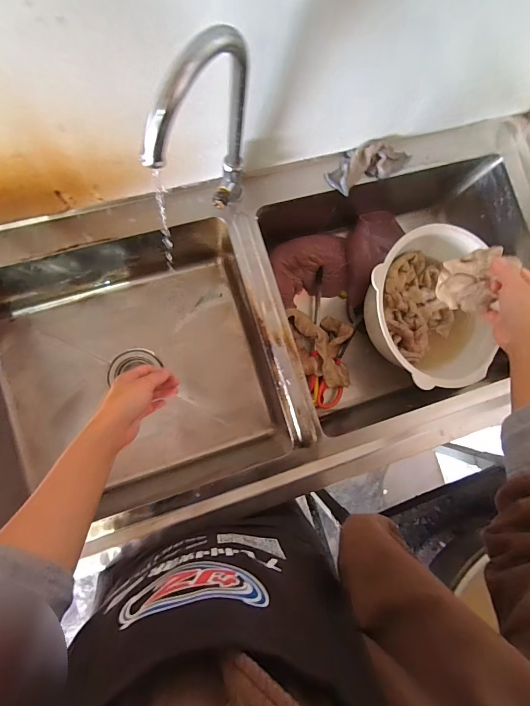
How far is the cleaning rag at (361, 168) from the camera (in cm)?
61.9
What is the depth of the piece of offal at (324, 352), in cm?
76.0
